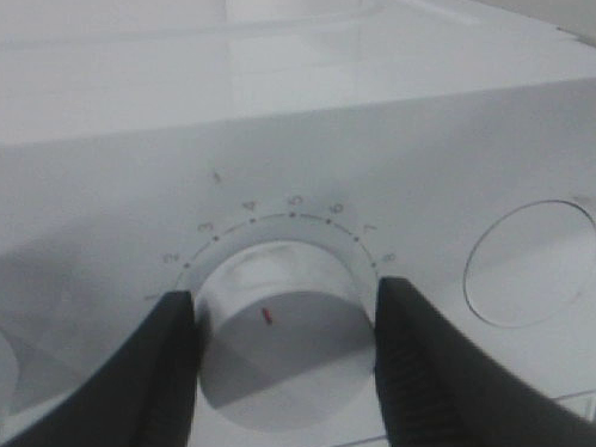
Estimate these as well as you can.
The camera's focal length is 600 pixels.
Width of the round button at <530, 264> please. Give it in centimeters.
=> ~3.5cm
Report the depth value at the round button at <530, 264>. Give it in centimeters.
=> ~14.4cm
